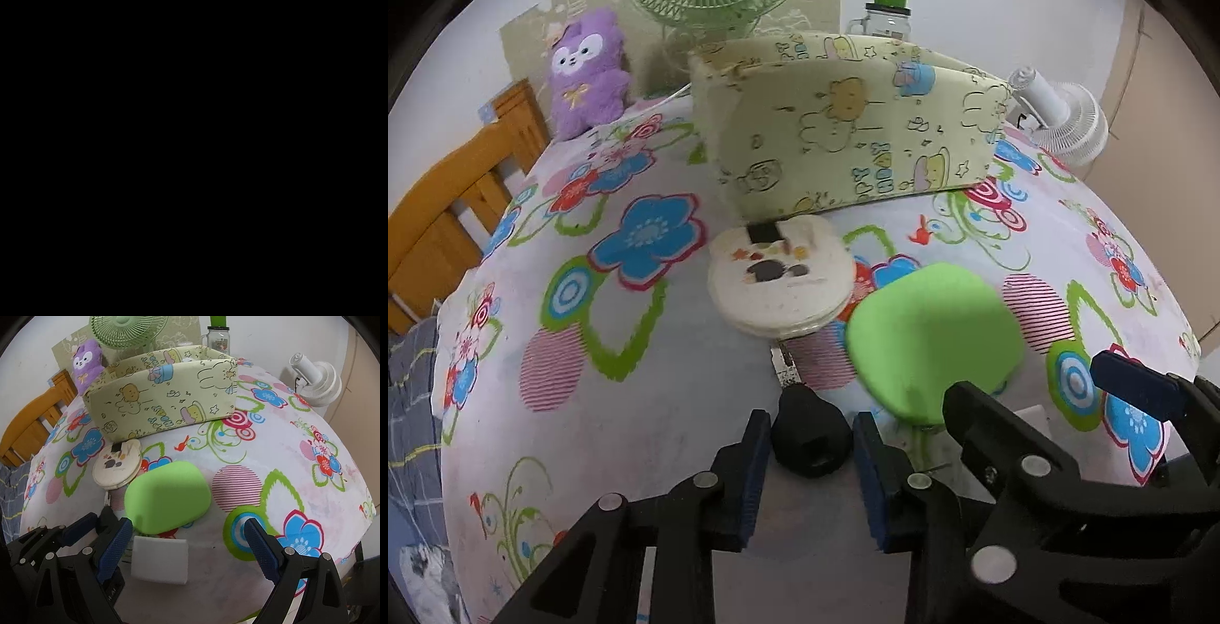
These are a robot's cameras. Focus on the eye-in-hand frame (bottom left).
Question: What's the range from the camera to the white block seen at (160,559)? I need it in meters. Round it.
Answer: Around 0.10 m.

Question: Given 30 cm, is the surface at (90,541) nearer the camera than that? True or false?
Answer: true

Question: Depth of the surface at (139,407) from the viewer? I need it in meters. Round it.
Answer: About 0.16 m.

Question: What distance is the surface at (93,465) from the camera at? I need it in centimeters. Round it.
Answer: Approximately 19 cm.

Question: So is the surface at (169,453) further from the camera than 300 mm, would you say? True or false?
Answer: false

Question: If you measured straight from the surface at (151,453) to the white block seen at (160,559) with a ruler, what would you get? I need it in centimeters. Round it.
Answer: Just about 13 cm.

